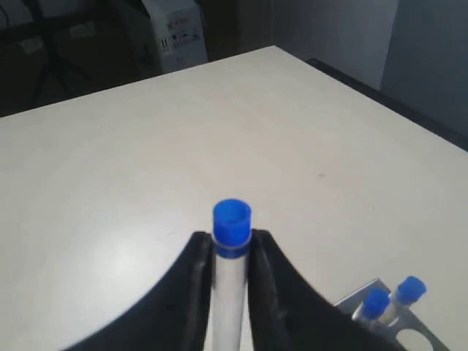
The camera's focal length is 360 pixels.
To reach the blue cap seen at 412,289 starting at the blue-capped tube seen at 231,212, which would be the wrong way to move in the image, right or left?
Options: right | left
left

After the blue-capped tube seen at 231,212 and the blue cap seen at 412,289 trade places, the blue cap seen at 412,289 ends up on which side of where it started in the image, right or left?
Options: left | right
left

